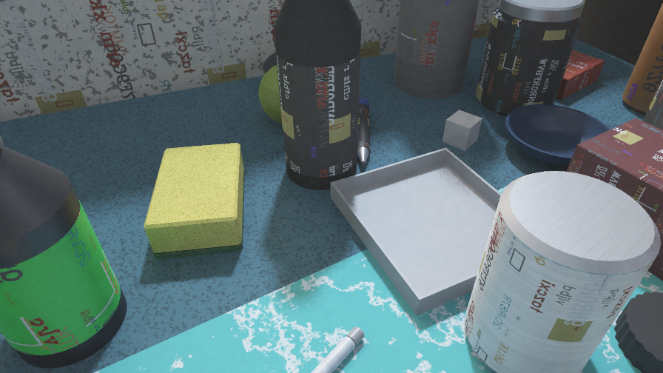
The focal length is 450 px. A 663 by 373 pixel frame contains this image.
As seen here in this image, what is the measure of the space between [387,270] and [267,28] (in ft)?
1.309

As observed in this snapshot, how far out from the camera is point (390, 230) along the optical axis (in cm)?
36.6

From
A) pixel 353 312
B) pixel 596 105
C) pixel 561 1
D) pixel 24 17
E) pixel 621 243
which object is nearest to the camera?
pixel 621 243

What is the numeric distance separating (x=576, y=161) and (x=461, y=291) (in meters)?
0.144

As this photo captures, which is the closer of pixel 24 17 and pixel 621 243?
pixel 621 243

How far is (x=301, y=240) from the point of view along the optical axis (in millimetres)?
363

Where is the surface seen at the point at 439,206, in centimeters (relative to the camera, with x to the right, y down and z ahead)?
(9.3, 1.8, 38.8)

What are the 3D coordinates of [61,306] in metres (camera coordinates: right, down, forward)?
(-0.152, 0.068, 0.255)

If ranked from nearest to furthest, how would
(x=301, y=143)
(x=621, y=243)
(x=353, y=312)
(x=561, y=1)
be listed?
(x=621, y=243) → (x=353, y=312) → (x=301, y=143) → (x=561, y=1)

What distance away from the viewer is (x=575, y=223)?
21.7 centimetres

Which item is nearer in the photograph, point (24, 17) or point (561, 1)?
point (561, 1)

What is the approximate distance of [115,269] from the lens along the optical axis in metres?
0.341

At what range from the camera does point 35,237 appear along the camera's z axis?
0.743 feet

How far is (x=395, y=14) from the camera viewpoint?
65.4 cm

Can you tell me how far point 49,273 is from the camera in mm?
240

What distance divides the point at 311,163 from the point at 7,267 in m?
0.230

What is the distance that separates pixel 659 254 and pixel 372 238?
0.672ft

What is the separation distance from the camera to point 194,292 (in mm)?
324

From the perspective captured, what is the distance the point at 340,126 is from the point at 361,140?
79mm

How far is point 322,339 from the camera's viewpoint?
0.293m

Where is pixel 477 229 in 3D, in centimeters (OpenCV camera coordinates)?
(11.9, 3.5, 36.7)

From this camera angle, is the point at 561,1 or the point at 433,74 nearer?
the point at 561,1

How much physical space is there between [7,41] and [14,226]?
387 mm
